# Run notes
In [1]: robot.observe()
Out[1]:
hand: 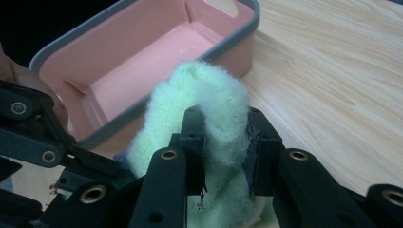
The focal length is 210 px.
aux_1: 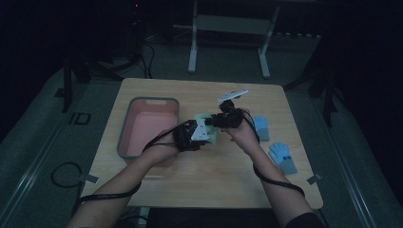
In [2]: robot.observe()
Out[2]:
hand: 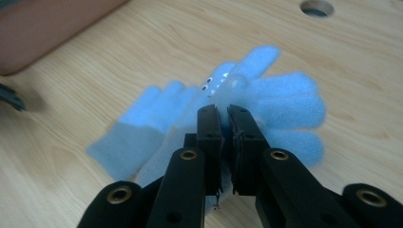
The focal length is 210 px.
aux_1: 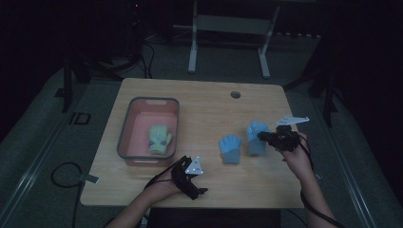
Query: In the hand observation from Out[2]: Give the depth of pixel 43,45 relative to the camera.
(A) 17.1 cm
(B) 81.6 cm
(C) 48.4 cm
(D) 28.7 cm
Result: D
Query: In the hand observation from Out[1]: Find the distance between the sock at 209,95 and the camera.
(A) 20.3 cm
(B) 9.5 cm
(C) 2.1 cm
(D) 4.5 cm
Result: B
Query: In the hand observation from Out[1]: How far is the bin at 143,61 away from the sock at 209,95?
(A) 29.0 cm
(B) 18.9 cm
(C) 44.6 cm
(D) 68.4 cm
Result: A
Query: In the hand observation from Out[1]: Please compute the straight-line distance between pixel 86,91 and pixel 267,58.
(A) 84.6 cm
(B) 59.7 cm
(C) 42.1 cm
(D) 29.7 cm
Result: D
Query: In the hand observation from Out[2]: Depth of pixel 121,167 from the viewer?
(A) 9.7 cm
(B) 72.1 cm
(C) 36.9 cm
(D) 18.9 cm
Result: D
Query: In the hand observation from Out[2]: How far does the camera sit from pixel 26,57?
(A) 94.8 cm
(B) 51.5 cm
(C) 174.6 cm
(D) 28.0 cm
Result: D
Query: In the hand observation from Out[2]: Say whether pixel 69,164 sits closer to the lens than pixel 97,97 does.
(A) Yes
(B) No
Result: A
